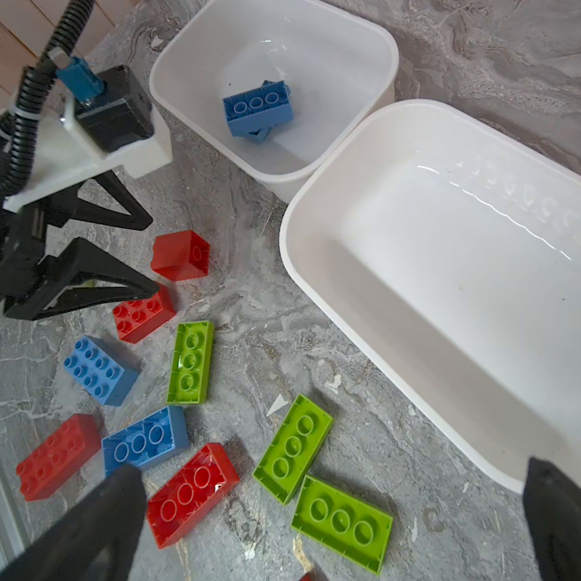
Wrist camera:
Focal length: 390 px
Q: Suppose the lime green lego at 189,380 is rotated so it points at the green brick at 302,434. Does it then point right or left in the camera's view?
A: right
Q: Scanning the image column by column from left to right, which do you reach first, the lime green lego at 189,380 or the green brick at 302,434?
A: the lime green lego
